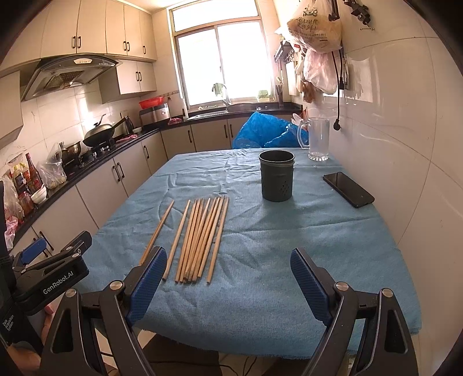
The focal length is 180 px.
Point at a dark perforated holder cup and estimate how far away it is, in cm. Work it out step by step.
Position in the image: (277, 179)
Endpoints: (260, 175), (293, 175)
Span in pixels = 293 - 260 = 33 px
Real span ≈ 7.4 cm
Distance = focal length × real span / span in pixels = 180 × 7.4 / 33 = 40.4 cm
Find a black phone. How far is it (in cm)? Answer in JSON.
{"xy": [348, 189], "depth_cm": 38.6}
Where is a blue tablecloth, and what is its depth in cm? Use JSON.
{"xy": [260, 254], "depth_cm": 28.0}
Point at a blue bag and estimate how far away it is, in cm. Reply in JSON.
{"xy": [266, 130], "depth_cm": 94.3}
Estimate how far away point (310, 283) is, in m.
0.08
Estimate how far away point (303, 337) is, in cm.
15.3
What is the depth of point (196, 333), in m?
0.18
